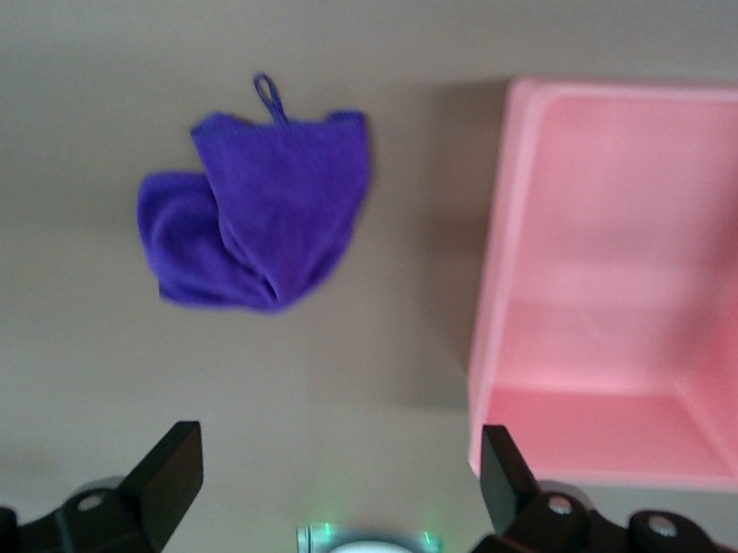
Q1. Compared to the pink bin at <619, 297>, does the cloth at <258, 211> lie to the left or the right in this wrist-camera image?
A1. Left

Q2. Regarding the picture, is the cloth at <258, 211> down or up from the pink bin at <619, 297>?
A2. Up

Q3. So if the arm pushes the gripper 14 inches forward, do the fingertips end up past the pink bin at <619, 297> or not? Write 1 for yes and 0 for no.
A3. 1

